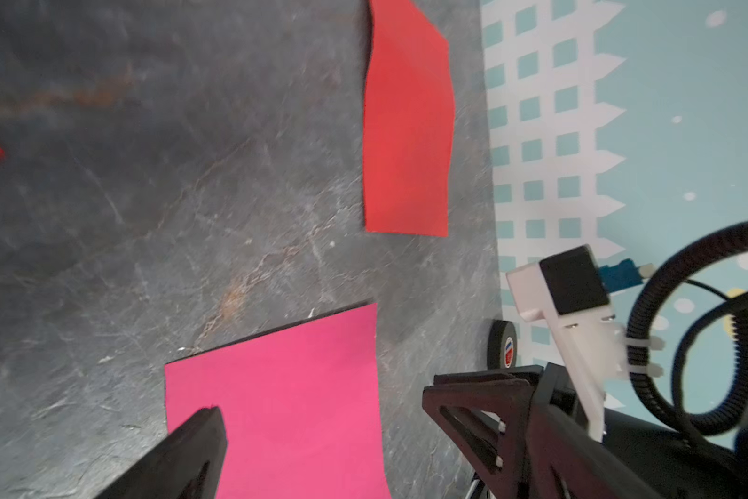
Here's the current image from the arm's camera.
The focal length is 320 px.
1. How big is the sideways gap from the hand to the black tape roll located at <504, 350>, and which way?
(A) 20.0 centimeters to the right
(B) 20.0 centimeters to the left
A
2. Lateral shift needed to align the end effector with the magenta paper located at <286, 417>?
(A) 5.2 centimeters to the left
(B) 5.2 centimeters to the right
A
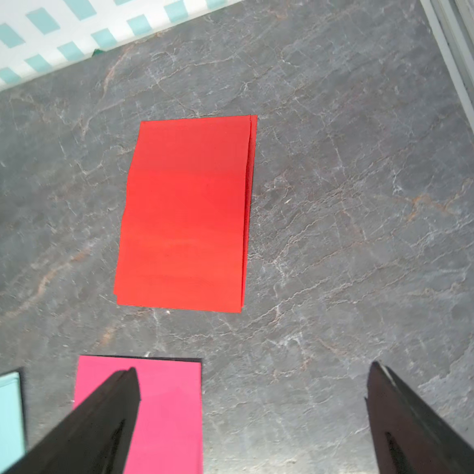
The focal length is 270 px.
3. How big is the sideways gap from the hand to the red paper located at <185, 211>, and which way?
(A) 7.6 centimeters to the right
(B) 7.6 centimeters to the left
B
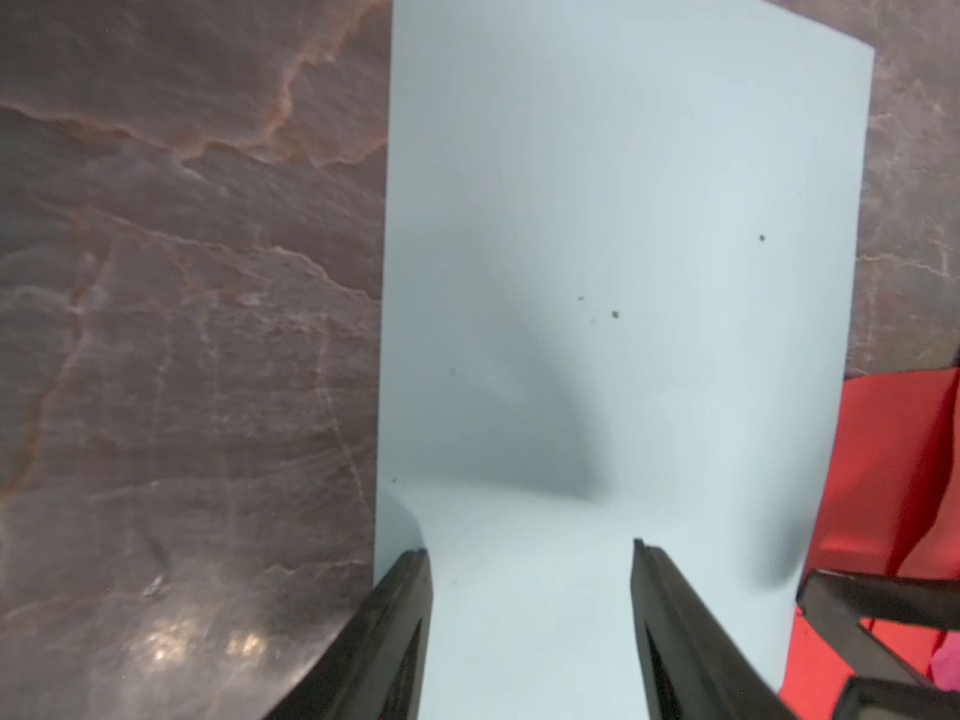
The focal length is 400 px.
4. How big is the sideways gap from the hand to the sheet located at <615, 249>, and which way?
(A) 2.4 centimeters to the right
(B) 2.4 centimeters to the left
A
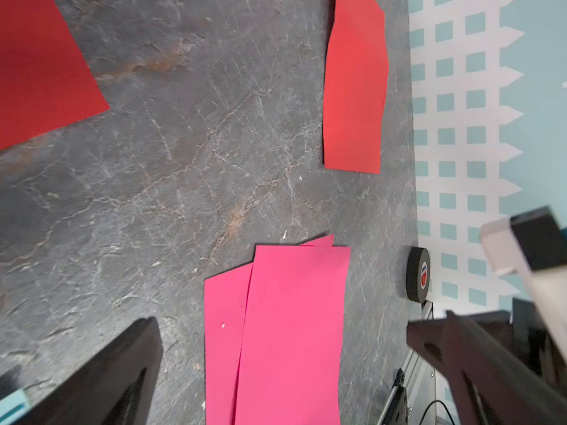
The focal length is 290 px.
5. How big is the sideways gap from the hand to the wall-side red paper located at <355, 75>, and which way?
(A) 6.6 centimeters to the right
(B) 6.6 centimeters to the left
A
